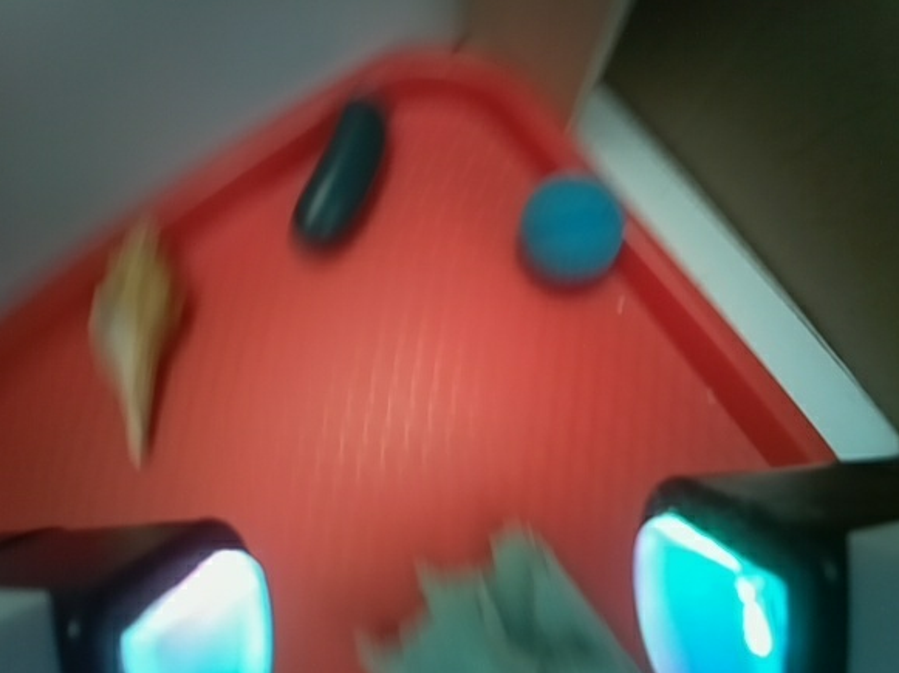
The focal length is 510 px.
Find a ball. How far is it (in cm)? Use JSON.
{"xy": [571, 218], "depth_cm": 18.5}
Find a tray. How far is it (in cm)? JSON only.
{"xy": [376, 404], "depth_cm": 20.7}
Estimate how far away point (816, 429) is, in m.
0.194
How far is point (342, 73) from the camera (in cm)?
22.3
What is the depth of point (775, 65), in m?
0.169
